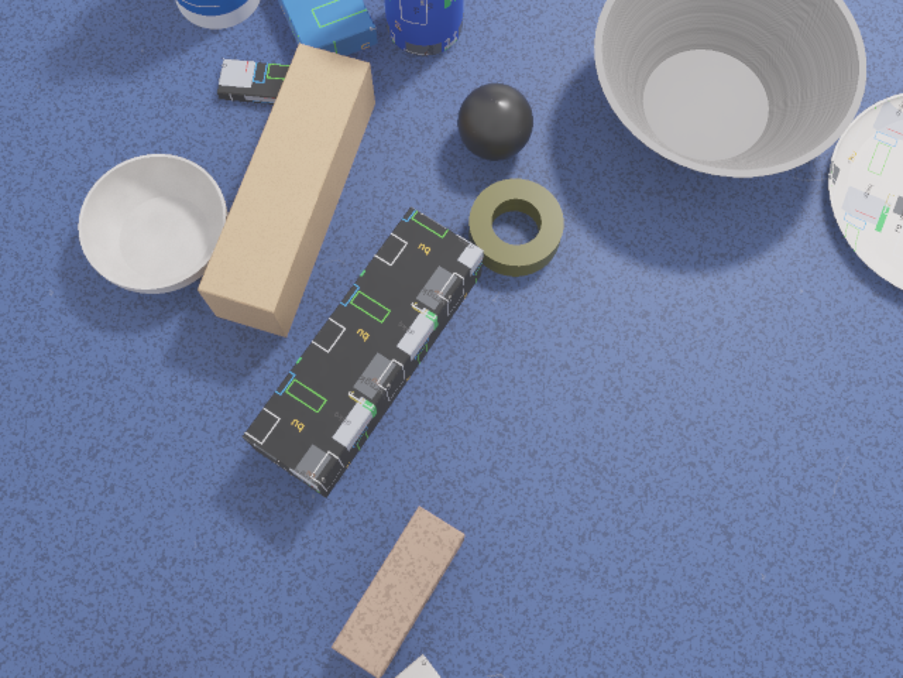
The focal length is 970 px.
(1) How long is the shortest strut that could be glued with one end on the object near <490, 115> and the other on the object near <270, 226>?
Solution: Around 0.060 m.
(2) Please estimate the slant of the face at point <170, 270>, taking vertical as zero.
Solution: Around 89°.
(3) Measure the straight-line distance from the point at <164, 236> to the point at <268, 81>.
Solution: Around 0.128 m.
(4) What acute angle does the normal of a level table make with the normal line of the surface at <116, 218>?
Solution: Around 39°.
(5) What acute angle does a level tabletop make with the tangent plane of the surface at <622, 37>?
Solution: Around 58°.
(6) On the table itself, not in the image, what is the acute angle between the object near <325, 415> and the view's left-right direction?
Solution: Around 57°.
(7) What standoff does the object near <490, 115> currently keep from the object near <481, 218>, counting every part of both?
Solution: Around 0.014 m.
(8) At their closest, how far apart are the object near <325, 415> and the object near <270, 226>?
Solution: Around 0.027 m.
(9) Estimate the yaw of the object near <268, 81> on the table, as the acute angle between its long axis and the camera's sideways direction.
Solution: Around 6°.
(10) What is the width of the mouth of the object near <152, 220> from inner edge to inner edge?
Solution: Around 0.088 m.
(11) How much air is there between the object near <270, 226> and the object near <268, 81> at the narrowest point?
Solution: Around 0.004 m.
